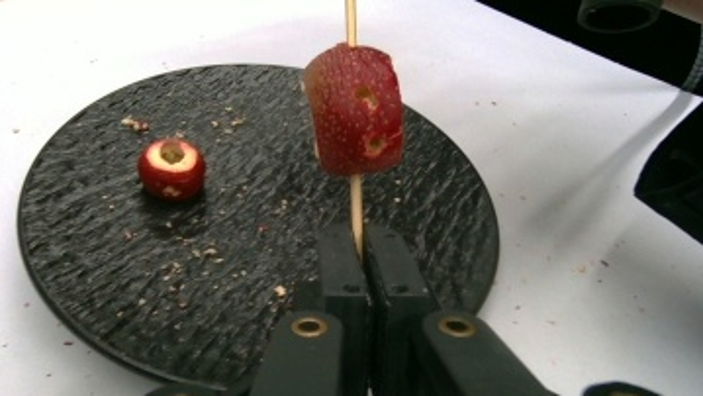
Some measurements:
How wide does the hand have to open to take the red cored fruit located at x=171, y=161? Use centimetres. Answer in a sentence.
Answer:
For the red cored fruit located at x=171, y=161, the width is 2.8 centimetres.
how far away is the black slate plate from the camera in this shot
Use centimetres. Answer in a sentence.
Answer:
Judging by eye, the black slate plate is 16.4 centimetres from the camera.
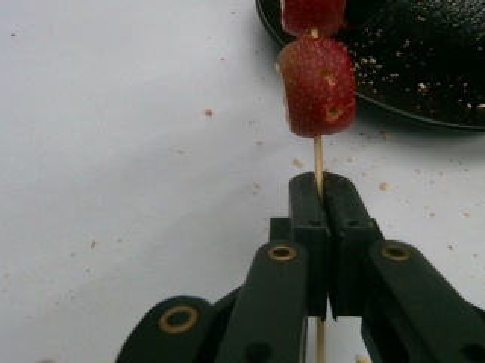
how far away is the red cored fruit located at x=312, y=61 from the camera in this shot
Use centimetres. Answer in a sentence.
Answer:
Judging by eye, the red cored fruit located at x=312, y=61 is 8.0 centimetres from the camera.
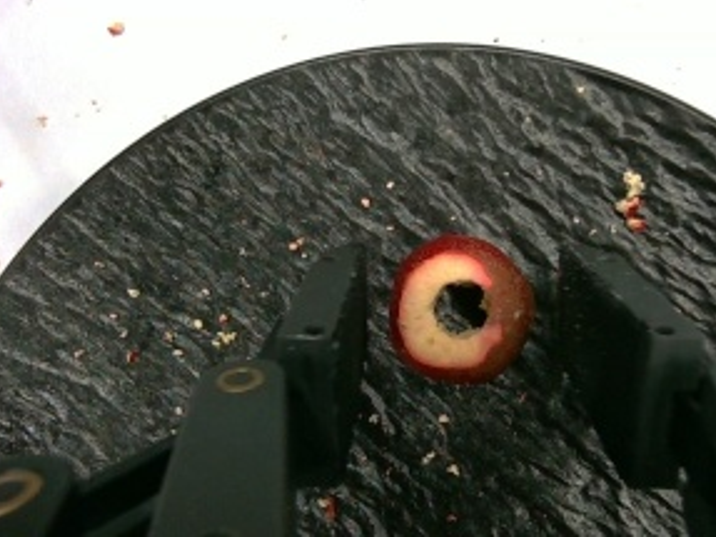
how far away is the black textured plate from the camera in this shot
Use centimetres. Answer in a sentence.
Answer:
Judging by eye, the black textured plate is 12.0 centimetres from the camera.
